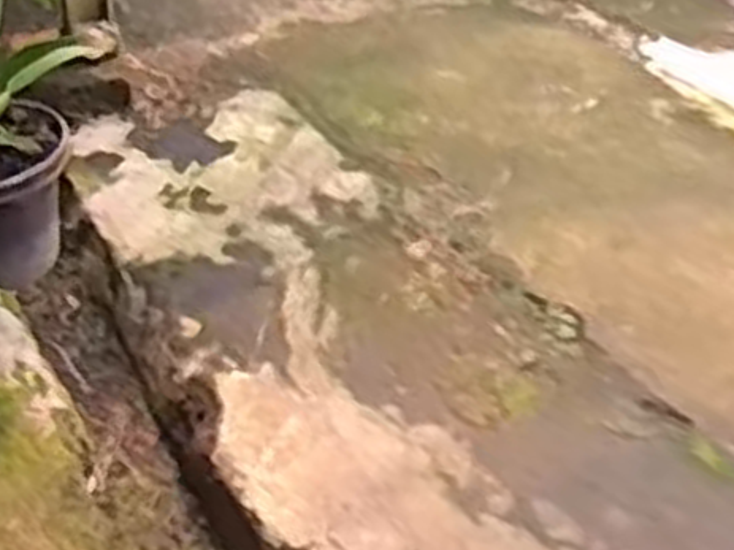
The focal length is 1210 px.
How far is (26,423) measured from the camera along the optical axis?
1.262 m

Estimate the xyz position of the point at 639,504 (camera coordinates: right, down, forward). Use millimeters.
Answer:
(237, 208, 1241)

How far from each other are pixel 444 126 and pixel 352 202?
242 mm

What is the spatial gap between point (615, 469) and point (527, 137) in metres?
0.631

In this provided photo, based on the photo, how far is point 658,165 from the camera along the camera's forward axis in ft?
5.699

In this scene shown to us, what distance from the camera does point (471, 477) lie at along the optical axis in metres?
1.250

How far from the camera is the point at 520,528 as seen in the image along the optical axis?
1206mm

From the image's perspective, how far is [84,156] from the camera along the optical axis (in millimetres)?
1717

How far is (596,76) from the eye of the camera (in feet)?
6.499

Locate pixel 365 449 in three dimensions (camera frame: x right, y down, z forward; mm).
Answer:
(-9, 173, 1272)

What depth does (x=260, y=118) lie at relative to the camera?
5.935 feet

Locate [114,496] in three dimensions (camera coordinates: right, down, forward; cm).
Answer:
(-27.0, 23.9, 129.9)

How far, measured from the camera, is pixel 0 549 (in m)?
1.139

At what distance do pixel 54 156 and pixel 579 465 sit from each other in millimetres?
591

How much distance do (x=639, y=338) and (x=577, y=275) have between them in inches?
4.29

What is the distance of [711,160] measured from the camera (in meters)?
1.758
